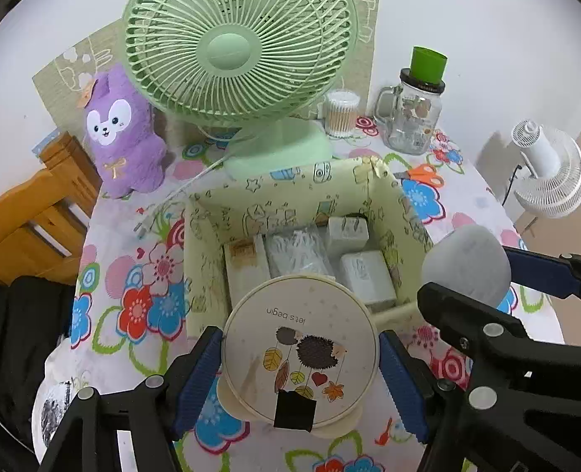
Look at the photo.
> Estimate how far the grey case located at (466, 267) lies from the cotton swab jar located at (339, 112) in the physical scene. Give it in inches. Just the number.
14.1
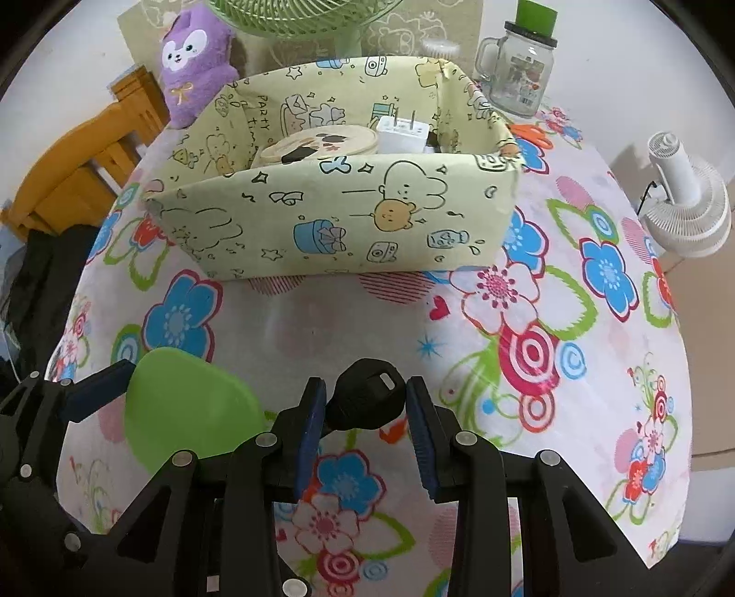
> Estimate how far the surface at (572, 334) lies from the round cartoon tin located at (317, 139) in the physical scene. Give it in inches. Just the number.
9.1
